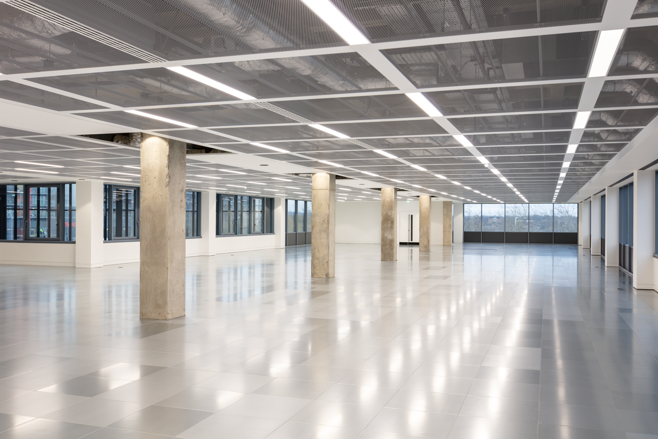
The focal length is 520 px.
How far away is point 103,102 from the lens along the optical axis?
27.6 feet

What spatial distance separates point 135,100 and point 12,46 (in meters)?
2.59

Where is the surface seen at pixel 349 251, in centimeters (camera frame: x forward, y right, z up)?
(4044, 163, -254)

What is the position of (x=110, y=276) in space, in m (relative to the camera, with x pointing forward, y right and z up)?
(22.00, -9.31, -2.44)

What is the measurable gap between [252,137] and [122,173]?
12.5 m

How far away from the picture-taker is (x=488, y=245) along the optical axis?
5300 centimetres

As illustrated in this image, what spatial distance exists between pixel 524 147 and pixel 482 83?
6995 mm

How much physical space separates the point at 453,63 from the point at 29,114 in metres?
7.67

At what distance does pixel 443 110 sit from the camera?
8891 mm

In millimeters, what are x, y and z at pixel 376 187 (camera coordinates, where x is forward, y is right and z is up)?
(31734, 2947, 1936)

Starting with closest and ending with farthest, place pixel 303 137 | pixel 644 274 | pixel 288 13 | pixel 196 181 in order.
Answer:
pixel 288 13 < pixel 303 137 < pixel 644 274 < pixel 196 181

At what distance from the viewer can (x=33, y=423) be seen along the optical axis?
5.84 meters

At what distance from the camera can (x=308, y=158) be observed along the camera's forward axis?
53.9ft

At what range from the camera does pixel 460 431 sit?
5621mm

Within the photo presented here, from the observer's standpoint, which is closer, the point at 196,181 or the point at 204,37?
the point at 204,37

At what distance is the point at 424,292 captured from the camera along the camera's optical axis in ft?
56.0

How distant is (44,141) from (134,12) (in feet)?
31.4

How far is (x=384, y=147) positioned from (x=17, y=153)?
430 inches

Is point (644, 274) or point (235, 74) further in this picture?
point (644, 274)

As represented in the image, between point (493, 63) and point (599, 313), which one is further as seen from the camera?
point (599, 313)

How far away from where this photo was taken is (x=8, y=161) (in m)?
17.6

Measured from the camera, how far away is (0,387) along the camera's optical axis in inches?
281

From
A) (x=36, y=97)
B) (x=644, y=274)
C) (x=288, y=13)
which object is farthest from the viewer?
(x=644, y=274)
